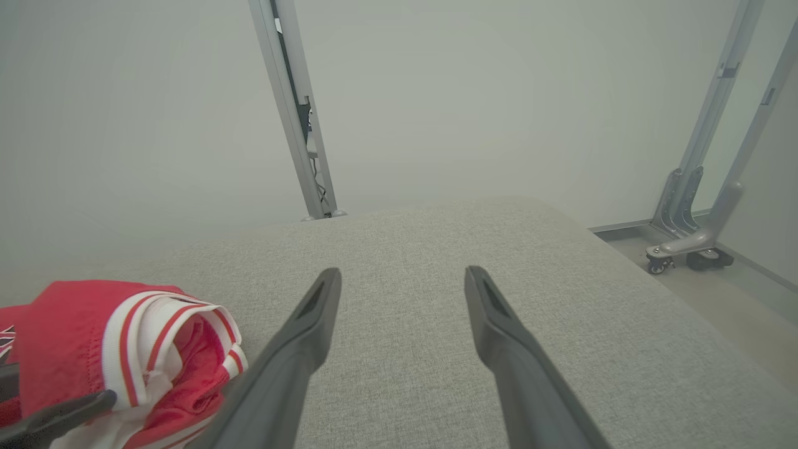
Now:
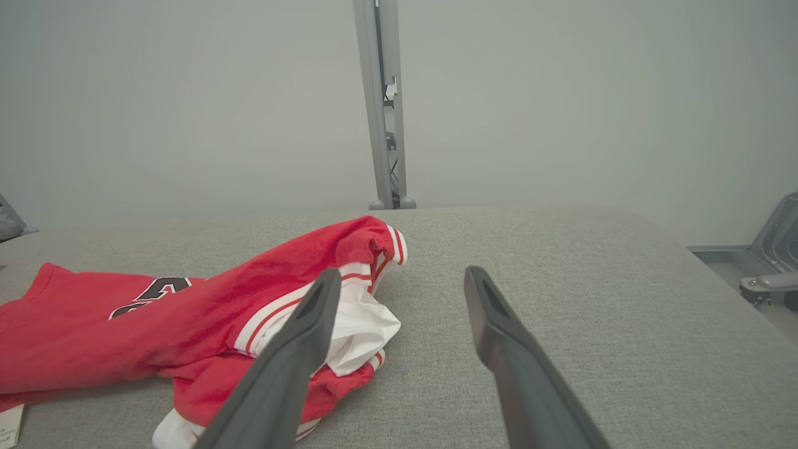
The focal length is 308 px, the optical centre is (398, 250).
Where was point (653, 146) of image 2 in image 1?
[550, 141]
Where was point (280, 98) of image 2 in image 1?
[193, 124]
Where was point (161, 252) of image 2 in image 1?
hidden
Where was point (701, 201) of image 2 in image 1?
[601, 185]
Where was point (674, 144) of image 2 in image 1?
[568, 138]
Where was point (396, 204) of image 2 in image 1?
[328, 216]
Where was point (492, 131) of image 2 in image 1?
[408, 140]
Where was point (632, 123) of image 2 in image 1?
[529, 123]
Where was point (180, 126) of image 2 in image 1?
[88, 161]
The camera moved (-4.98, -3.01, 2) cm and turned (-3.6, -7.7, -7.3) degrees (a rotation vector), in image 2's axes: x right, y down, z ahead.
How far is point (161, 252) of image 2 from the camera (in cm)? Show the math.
In image 1: hidden, so can't triangulate
Estimated depth: about 38.2 cm
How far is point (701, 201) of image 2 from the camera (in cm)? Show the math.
In image 1: (601, 185)
Lens distortion: too large to triangulate
Estimated depth: about 70.9 cm
